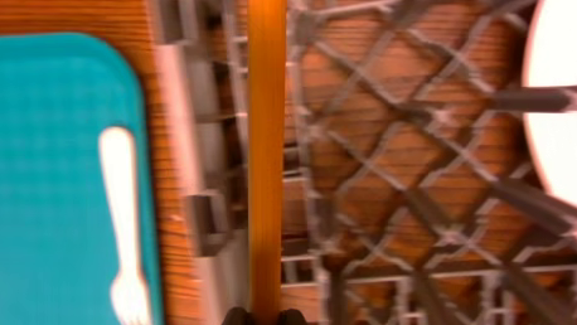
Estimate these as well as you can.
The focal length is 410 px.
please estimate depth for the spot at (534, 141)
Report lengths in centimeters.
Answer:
22.3cm.
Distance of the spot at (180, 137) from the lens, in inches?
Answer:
6.9in.
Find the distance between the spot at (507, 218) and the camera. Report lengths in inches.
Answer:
10.3in.
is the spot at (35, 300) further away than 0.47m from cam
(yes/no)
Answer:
No.
